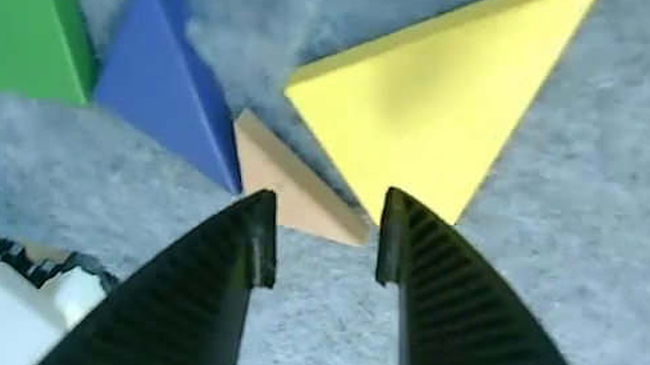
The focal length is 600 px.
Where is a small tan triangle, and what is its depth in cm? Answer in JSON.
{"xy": [312, 209], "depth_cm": 15.7}
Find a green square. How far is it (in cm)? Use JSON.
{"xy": [16, 20], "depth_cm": 14.9}
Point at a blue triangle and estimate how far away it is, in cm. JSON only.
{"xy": [155, 83], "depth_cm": 14.8}
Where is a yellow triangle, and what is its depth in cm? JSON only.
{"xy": [416, 109], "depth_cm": 12.8}
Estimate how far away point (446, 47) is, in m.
0.117
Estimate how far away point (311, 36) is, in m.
0.136
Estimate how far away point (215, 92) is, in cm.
15.2
